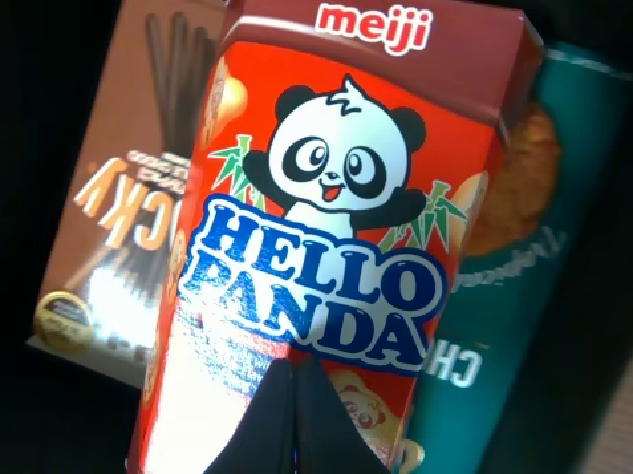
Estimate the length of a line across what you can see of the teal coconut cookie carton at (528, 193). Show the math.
Real span ~ 13.1 cm
Edges: (421, 446), (589, 53)
Span in the image = sqrt((589 - 421)**2 + (446 - 53)**2) = 427 px
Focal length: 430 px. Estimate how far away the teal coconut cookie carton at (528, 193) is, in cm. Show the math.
Distance from the camera = focal length * real span / span in the image = 430 * 13.1 / 427 = 13.2 cm
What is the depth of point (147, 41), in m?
0.153
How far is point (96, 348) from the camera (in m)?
0.166
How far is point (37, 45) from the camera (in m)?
0.153
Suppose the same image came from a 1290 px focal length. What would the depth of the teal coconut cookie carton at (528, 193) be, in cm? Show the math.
Distance from the camera = focal length * real span / span in the image = 1290 * 13.1 / 427 = 39.6 cm
